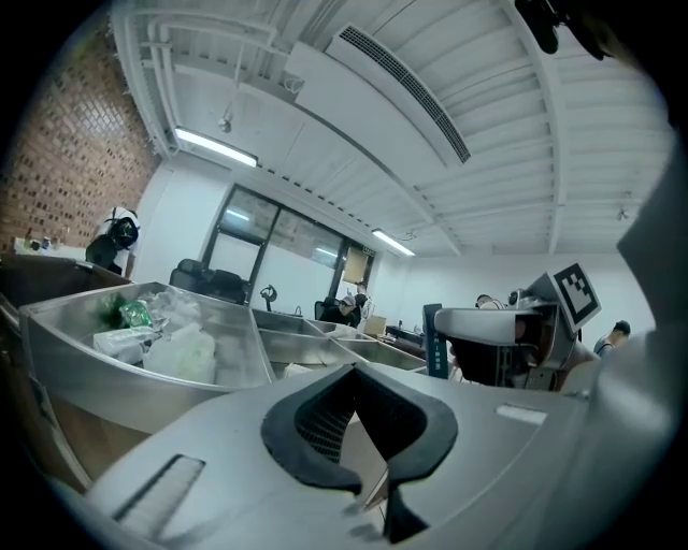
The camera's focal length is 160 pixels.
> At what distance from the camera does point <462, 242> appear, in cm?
285.1
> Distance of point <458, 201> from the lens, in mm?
1886
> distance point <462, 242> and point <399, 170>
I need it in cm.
236.3
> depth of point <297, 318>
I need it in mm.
582
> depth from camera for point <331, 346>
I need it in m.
0.415
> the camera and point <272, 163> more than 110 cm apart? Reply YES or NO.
YES
